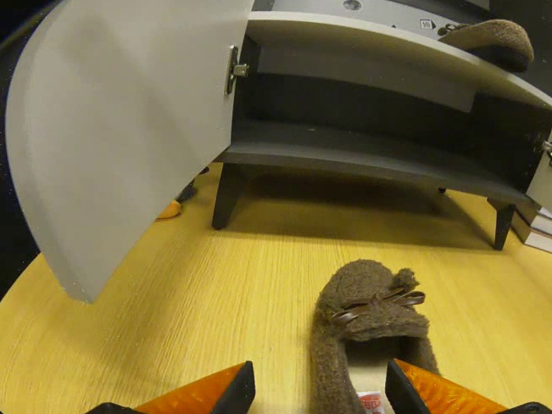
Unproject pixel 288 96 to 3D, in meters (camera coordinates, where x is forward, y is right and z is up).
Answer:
(0.493, 0.016, 0.247)

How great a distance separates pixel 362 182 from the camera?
542 mm

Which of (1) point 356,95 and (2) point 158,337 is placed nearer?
(2) point 158,337

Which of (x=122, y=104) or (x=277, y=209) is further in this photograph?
(x=277, y=209)

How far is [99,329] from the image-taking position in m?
0.20

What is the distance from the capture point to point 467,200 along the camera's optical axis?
0.53 m

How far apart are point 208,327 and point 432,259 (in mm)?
298

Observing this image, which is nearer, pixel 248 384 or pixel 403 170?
pixel 248 384

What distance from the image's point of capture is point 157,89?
4.95 inches

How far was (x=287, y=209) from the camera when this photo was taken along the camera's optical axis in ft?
1.38

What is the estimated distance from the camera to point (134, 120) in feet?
0.37

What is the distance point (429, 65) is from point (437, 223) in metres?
0.32

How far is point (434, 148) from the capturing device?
1.496ft

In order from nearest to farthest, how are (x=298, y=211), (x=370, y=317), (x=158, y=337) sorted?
(x=370, y=317), (x=158, y=337), (x=298, y=211)

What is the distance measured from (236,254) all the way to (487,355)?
0.31 m

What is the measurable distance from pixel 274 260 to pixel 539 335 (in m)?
0.36

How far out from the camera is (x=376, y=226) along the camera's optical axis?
389 mm

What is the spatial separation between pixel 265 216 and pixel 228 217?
6.0 centimetres

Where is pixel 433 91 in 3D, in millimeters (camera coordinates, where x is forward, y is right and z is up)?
(446, 304, 290)

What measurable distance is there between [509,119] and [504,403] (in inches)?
19.78

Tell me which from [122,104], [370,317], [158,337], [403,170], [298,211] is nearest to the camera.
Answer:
[122,104]

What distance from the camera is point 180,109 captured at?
0.16m

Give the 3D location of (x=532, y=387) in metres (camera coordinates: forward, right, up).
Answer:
(0.114, 0.249, -0.194)
